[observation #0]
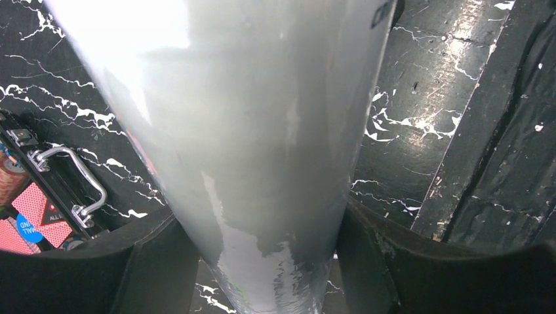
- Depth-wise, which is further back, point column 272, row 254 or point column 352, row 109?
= point column 272, row 254
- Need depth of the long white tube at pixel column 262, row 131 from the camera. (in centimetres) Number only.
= 6.0
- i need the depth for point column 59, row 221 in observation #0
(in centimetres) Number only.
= 38.8
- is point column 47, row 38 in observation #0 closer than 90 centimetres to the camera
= yes
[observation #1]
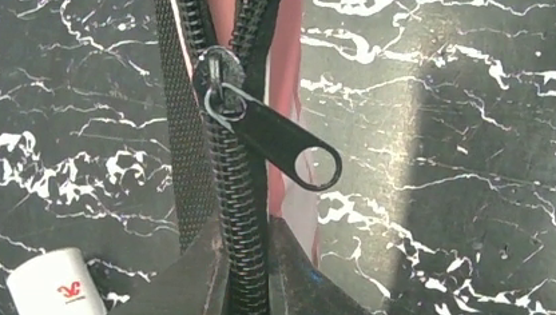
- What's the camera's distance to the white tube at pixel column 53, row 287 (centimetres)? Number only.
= 46.5
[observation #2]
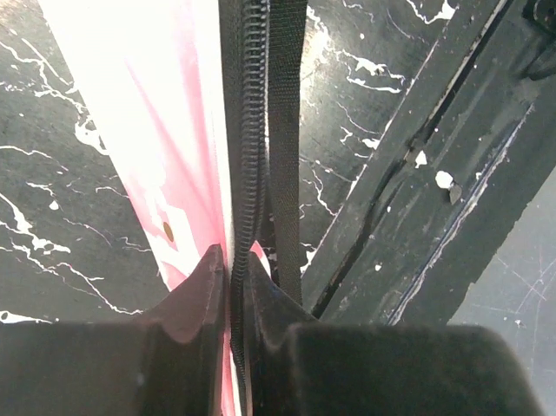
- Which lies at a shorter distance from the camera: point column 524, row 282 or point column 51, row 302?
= point column 51, row 302
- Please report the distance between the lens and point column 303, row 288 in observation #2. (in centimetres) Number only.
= 32.4
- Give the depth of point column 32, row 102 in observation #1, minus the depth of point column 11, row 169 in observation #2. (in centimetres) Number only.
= 34.2
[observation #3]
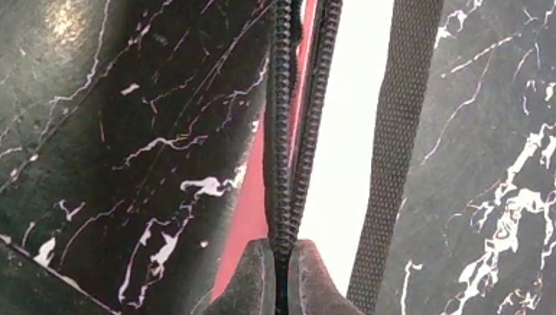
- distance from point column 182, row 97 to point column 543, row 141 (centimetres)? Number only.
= 25.0
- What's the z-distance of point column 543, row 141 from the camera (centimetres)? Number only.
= 41.7
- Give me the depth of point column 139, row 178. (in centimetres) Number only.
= 30.9
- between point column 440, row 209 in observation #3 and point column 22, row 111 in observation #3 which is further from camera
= point column 440, row 209 in observation #3
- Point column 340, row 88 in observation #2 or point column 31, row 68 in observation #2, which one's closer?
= point column 31, row 68 in observation #2
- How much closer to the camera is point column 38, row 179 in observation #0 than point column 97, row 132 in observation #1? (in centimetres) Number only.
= 18.2
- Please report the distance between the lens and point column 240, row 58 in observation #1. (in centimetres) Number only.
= 10.7
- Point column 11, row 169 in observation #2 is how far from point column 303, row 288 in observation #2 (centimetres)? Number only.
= 23.9
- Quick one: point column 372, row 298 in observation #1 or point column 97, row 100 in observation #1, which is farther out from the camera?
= point column 97, row 100 in observation #1
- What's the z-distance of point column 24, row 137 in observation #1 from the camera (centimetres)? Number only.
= 57.3
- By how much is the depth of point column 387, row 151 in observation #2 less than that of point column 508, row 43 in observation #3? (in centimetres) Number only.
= 9.4
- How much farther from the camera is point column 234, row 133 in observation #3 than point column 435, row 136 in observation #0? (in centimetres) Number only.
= 6.0
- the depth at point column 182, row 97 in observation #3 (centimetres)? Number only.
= 31.6
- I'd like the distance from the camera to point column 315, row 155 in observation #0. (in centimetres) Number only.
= 6.8
